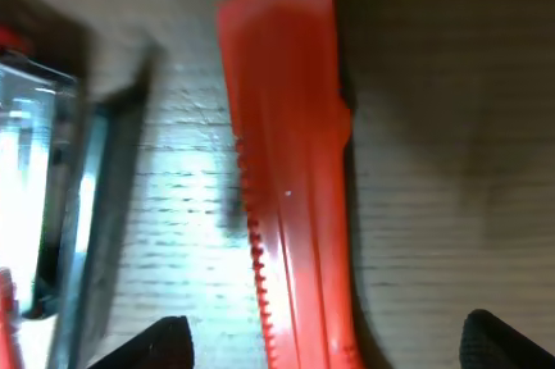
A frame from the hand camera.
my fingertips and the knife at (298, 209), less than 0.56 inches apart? no
